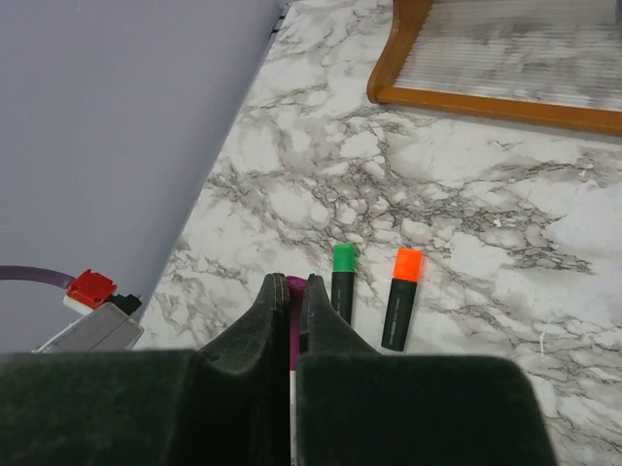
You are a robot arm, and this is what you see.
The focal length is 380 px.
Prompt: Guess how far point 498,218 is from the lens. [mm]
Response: 385 millimetres.

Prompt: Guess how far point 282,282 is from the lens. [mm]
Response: 133 millimetres.

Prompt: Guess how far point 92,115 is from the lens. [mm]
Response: 539 millimetres.

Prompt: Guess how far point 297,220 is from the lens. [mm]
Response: 521 millimetres.

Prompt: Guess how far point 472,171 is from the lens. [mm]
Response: 414 millimetres.

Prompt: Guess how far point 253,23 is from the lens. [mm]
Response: 702 millimetres.

